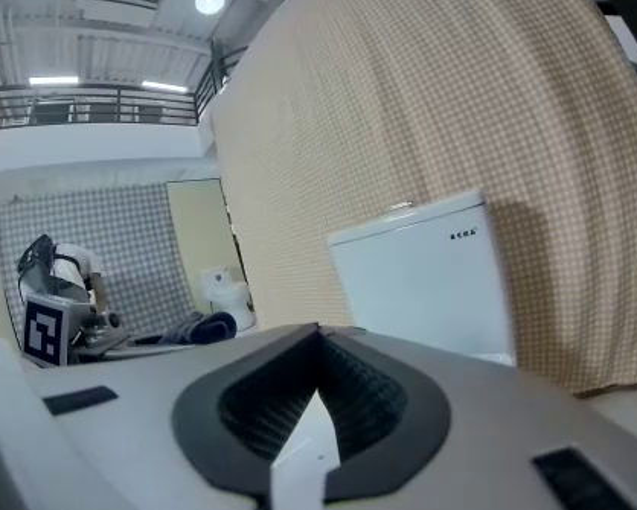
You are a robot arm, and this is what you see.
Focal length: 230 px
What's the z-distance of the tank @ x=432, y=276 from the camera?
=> 16.3 in
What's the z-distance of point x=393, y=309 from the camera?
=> 19.1 in
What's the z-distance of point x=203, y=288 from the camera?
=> 99.3 in
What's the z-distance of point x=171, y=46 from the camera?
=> 131.2 in
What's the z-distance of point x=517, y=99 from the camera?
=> 14.2 in
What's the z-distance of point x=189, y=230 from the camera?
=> 101.2 in
